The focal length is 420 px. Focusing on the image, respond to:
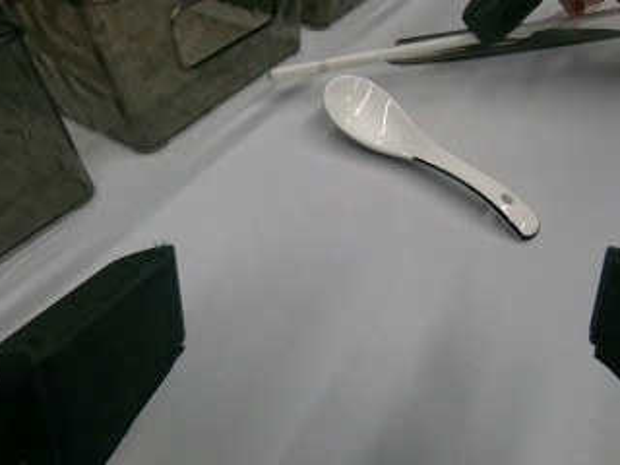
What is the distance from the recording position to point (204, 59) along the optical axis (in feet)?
0.762

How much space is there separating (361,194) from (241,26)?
12.5cm

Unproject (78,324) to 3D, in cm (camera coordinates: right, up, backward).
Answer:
(-3.3, -1.3, -6.2)

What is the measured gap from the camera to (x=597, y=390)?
14.2 cm

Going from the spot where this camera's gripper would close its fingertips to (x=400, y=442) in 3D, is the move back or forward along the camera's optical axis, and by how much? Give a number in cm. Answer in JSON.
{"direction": "forward", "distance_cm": 2.3}

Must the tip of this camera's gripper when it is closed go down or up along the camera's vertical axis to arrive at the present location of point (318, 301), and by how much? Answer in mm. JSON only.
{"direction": "down", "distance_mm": 21}

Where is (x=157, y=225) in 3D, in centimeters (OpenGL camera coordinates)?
(-6.9, 0.3, -19.8)

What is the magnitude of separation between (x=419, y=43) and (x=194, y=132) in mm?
164

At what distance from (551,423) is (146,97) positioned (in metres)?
0.222

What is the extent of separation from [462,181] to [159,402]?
0.158m

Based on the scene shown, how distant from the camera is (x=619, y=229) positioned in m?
0.192

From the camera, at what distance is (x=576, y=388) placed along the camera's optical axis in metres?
0.143

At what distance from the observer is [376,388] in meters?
0.146

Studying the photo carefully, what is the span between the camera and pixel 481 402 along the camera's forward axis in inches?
5.58

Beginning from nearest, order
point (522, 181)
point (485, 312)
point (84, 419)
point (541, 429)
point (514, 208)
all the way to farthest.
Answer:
1. point (84, 419)
2. point (541, 429)
3. point (485, 312)
4. point (514, 208)
5. point (522, 181)

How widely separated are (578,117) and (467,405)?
210 millimetres

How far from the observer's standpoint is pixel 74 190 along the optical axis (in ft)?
0.660

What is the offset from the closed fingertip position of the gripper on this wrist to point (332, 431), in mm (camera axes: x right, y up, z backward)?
(-13, -59, -27)

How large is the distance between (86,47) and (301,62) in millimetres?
143

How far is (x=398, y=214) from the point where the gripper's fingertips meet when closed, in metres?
0.093

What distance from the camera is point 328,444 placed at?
0.444ft

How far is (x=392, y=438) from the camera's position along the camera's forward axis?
0.444 feet

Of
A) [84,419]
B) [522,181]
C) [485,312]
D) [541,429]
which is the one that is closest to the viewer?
[84,419]

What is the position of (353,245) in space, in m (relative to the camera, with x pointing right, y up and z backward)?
(0.020, -0.006, -0.189)

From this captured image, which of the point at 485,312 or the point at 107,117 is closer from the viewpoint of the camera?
the point at 485,312

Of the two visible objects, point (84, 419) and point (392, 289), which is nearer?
point (84, 419)
